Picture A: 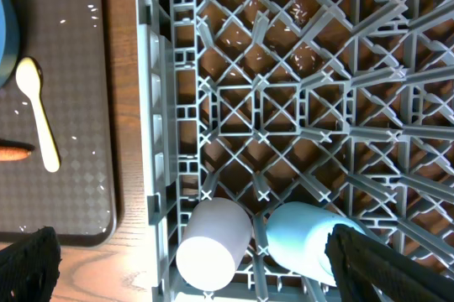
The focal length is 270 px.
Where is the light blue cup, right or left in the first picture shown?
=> Right
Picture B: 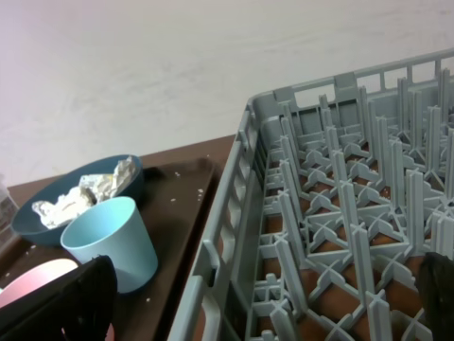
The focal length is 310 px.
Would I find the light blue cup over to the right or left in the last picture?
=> Left
